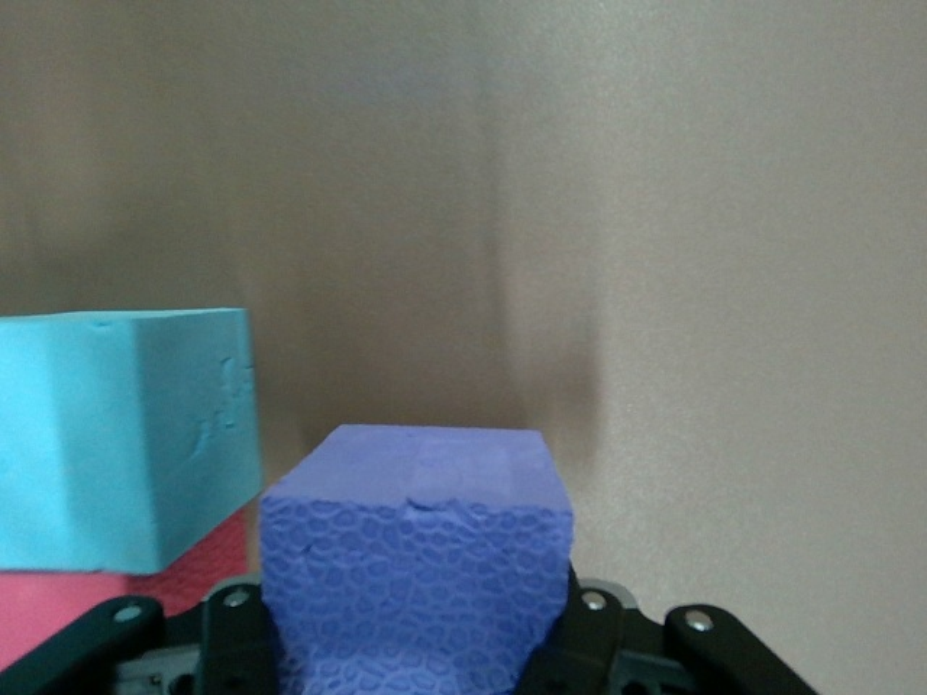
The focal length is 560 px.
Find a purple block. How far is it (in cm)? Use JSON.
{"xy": [416, 542], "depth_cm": 10.3}
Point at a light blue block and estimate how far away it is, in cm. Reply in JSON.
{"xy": [131, 452], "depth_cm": 12.6}
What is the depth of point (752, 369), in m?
0.172
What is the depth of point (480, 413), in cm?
17.9
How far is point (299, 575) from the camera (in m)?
0.105
